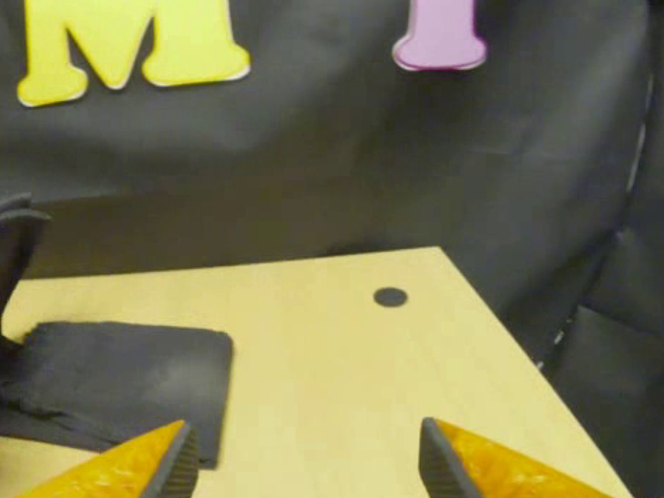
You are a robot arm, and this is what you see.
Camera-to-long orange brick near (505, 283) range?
No long orange brick in view, so I can't say.
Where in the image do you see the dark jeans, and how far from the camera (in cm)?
I can't find the dark jeans in this picture.
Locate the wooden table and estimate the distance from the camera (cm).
(334, 461), 42 cm
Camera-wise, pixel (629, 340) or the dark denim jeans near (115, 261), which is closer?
The camera can't see the dark denim jeans from here.
